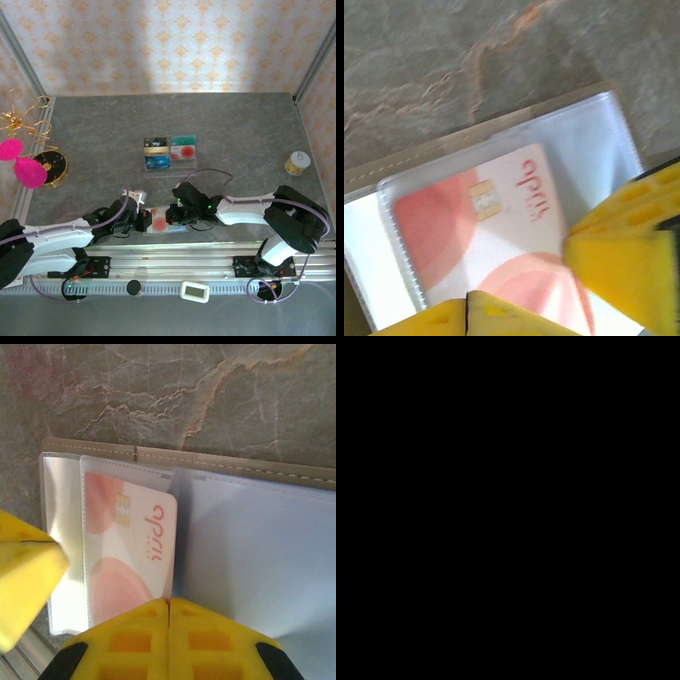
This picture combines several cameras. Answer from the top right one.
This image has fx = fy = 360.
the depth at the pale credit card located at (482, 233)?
0.111 m from the camera.

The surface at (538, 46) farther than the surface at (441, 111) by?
The gap is 0.033 m.

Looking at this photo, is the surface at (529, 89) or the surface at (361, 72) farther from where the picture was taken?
The surface at (529, 89) is more distant.

